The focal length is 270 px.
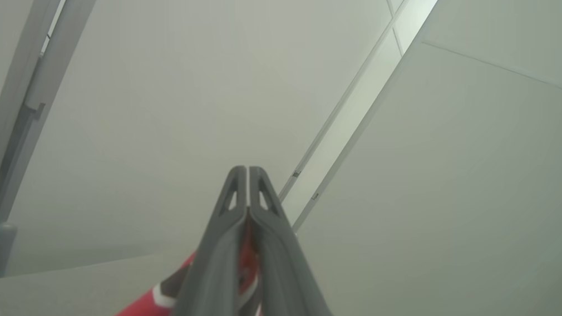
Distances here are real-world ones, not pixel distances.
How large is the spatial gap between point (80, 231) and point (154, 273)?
0.950 feet

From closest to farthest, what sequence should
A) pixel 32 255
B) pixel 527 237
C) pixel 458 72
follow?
pixel 32 255
pixel 527 237
pixel 458 72

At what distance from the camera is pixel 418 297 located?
82.9cm

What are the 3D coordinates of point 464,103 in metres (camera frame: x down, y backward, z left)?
(-0.158, -0.839, -0.532)

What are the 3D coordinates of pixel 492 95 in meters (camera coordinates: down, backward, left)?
(-0.176, -0.811, -0.592)

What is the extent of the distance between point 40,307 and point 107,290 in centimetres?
7.8

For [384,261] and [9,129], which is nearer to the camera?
[9,129]

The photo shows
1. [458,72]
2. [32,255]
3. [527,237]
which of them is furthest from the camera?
[458,72]

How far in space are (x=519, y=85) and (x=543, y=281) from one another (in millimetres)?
515

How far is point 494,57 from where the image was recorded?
2.673 feet

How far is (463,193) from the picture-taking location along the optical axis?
815 mm

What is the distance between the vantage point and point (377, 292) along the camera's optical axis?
87.6 cm

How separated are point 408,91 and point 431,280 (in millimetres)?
570

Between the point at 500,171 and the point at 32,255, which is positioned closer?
the point at 32,255

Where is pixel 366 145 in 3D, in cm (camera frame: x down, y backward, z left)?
(-4.1, -94.8, -28.3)

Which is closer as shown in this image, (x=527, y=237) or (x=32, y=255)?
(x=32, y=255)

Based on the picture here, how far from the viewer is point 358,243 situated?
3.037 ft

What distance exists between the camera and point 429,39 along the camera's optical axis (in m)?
0.896

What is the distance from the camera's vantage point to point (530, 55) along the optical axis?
0.777 metres

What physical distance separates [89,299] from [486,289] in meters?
0.920

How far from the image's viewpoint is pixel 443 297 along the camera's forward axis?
80.3 centimetres

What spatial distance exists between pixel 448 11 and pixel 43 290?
116.6 cm

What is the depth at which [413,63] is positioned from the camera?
904 mm
